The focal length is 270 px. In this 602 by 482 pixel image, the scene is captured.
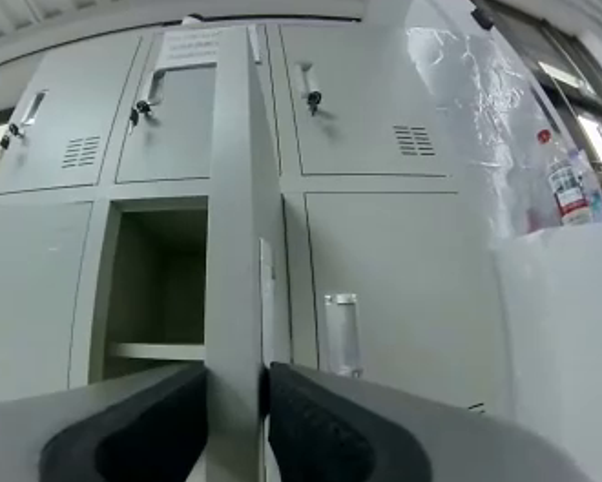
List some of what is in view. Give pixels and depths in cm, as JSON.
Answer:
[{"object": "locker door", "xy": [232, 203], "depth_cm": 11.7}]

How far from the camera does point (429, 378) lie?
1.126ft

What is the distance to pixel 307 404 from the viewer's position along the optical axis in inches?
3.35

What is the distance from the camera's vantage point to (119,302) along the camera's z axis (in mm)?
362

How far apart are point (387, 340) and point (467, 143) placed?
42.2 centimetres

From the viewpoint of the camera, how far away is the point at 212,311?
0.106 metres

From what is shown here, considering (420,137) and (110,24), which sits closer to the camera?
(420,137)

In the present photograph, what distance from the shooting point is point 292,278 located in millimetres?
355

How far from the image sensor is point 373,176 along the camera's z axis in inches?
16.88

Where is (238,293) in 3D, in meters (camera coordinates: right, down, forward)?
(-0.025, 0.022, 0.110)

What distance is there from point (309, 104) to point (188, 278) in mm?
528

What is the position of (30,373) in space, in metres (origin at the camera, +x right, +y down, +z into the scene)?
(-0.355, 0.190, 0.242)

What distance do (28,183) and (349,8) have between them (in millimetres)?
1671

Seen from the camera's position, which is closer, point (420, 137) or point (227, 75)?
point (227, 75)

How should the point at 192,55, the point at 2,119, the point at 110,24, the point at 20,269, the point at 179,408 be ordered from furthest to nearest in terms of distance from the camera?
the point at 2,119 → the point at 110,24 → the point at 192,55 → the point at 20,269 → the point at 179,408

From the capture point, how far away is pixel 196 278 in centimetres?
70.3

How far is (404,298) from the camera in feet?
1.221

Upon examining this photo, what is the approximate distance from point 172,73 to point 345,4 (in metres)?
1.325
